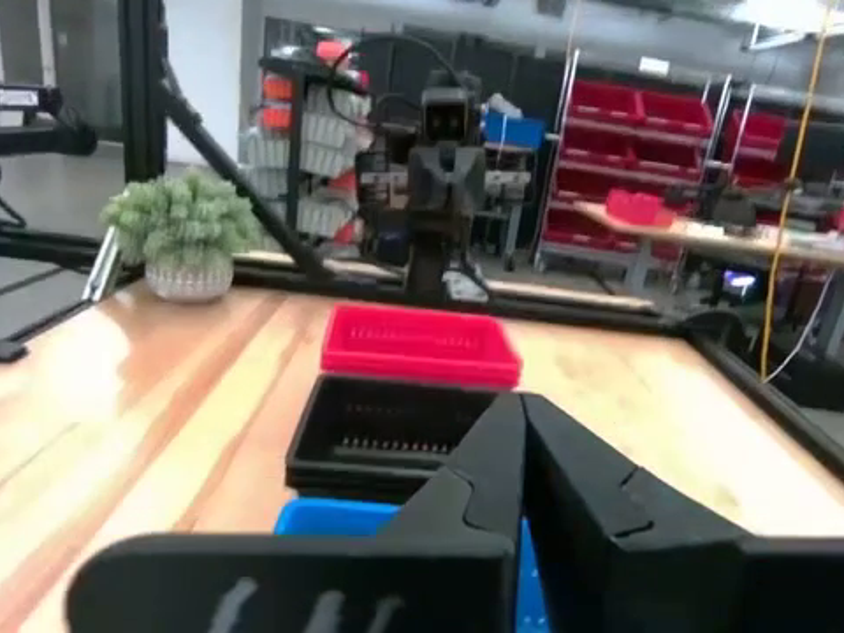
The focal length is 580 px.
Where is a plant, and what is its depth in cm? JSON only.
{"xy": [181, 218], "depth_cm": 58.7}
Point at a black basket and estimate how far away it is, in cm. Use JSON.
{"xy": [380, 429], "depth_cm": 39.7}
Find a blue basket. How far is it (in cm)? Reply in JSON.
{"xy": [313, 517], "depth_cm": 25.2}
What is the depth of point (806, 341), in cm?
314.2
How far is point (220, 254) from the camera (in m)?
0.621
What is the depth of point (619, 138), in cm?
440.9
